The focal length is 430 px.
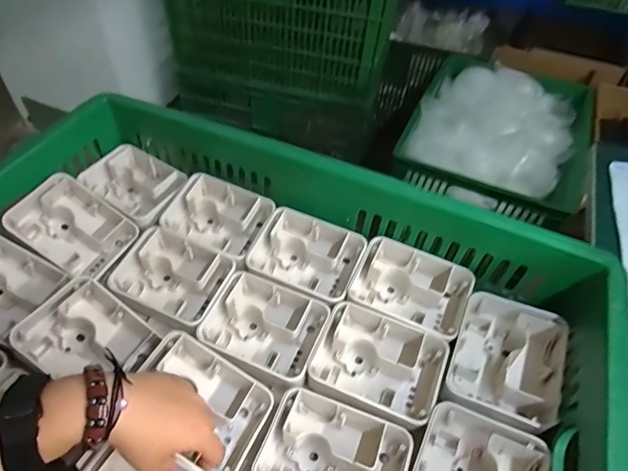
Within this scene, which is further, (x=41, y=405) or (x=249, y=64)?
(x=249, y=64)

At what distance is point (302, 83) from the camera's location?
1.312 m

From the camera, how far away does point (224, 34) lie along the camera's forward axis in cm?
127.5

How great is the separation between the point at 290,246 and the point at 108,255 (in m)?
0.233

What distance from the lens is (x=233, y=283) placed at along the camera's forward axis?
1.642 feet

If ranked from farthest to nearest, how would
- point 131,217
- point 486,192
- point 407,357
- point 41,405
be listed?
point 486,192 > point 131,217 > point 407,357 > point 41,405

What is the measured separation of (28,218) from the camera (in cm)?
49.6

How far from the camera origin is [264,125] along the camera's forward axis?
4.645 feet

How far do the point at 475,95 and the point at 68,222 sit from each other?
48.31 inches

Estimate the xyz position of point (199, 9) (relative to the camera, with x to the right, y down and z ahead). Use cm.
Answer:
(-33.8, -65.9, 127.2)

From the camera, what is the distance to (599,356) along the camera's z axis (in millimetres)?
394

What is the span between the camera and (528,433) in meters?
0.397

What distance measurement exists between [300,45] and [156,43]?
784 millimetres

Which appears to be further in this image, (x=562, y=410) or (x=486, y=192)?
(x=486, y=192)

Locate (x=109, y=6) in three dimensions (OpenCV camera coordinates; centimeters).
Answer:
(-72.3, -80.6, 151.3)

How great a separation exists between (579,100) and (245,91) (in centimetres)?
101.3

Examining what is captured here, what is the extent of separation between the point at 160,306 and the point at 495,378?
0.385 meters

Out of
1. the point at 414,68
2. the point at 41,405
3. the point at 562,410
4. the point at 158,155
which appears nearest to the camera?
the point at 41,405

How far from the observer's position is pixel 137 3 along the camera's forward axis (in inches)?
61.84

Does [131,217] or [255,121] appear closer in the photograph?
[131,217]

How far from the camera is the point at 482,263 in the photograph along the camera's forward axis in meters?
0.510

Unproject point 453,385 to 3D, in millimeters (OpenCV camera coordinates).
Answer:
(146, 158, 462)

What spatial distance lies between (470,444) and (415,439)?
0.059 meters
